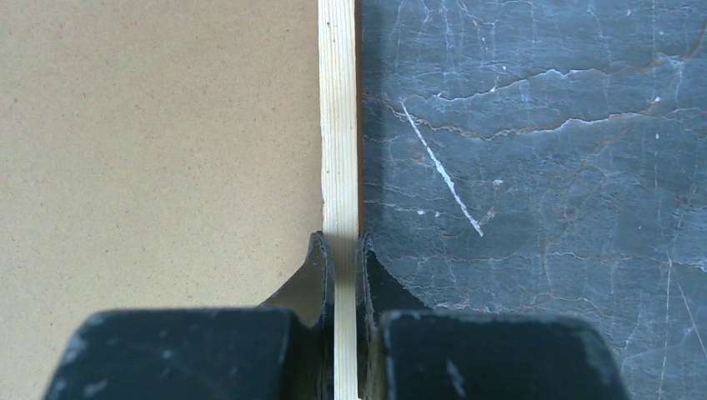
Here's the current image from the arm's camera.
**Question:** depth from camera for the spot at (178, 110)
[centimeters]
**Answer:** The spot at (178, 110) sits about 16.5 centimeters away.

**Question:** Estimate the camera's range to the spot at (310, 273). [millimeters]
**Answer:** The depth is 98 millimeters.

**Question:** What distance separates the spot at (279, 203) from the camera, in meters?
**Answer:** The camera is 0.158 meters from the spot at (279, 203).

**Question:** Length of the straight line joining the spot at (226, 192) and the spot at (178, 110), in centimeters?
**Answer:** I get 4.5 centimeters.

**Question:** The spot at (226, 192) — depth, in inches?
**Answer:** I'd estimate 6.4 inches.

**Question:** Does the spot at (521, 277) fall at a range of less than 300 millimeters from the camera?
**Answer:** yes

